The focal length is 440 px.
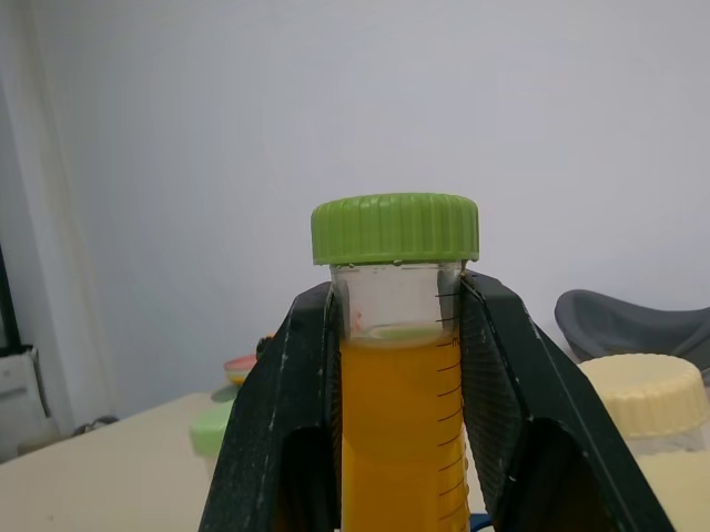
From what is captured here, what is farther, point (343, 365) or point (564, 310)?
point (564, 310)

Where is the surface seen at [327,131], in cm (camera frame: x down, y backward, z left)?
(-22.9, -76.7, 3.6)

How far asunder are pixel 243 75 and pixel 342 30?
0.687 ft

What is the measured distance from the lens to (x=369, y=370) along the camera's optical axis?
8.4 cm

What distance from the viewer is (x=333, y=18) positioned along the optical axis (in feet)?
2.467

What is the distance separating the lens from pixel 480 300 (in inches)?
3.12

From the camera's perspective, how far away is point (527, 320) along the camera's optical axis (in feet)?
0.237

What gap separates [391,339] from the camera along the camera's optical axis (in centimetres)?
8.3

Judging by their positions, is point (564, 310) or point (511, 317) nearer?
point (511, 317)

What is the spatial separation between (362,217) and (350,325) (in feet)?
0.072

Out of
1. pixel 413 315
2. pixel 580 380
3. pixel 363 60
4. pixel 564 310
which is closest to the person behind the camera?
pixel 580 380

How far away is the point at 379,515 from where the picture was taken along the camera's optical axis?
0.088 m

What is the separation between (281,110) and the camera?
0.800 meters

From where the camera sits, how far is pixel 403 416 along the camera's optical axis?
84mm

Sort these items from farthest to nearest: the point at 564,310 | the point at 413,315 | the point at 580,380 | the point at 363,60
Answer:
1. the point at 363,60
2. the point at 564,310
3. the point at 413,315
4. the point at 580,380

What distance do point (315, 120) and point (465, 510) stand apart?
2.461 feet

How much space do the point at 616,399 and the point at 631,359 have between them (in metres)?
0.017

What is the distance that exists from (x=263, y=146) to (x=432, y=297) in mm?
797

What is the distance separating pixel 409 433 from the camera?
3.32 inches

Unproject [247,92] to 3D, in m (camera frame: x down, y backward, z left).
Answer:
(-0.322, -0.830, 0.190)

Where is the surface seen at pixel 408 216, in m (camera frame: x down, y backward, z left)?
(-0.008, -0.077, -0.010)

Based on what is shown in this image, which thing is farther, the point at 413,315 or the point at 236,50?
the point at 236,50
